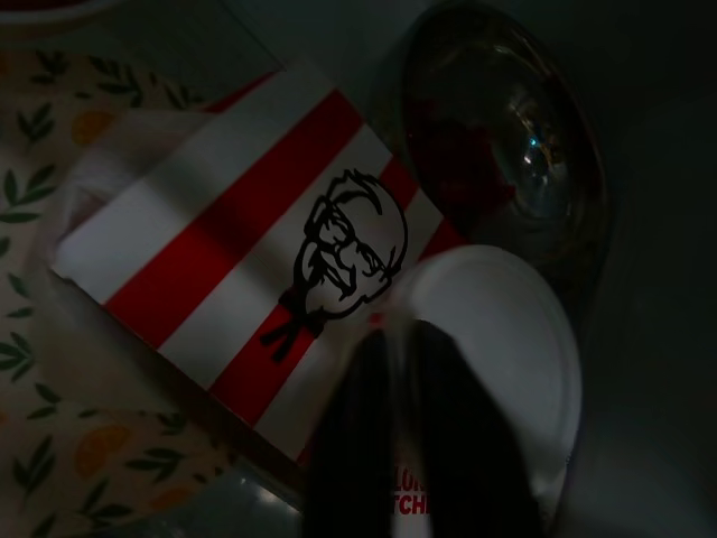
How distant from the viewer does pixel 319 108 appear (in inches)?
5.78

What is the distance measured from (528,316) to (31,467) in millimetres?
171

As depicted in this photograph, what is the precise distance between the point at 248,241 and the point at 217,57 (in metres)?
0.142

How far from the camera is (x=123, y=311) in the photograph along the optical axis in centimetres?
10.4

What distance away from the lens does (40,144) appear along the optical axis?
0.175 meters

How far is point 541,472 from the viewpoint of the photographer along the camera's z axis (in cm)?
12.6

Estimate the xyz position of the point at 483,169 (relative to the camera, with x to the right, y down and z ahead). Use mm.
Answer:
(75, -58, 277)

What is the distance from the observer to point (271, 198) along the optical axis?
128 mm

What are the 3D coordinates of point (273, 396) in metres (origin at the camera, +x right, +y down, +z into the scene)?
(-0.022, 0.034, 0.118)

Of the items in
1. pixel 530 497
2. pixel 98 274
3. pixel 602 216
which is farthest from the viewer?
pixel 602 216

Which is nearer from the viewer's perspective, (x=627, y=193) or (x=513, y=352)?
(x=513, y=352)

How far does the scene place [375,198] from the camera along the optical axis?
15.3cm

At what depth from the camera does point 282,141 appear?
0.135 metres

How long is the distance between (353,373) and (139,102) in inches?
6.67

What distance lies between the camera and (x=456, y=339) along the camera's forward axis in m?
0.123

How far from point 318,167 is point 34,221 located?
0.374 ft

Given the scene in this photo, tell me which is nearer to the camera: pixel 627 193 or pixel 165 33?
pixel 165 33

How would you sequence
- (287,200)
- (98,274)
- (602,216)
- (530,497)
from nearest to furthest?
(530,497), (98,274), (287,200), (602,216)

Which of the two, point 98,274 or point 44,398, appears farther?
point 44,398

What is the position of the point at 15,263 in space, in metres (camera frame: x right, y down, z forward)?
(-0.125, 0.000, 0.164)

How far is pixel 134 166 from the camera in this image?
0.109m

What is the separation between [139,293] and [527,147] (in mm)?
257

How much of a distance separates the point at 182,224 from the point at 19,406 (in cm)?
10.3
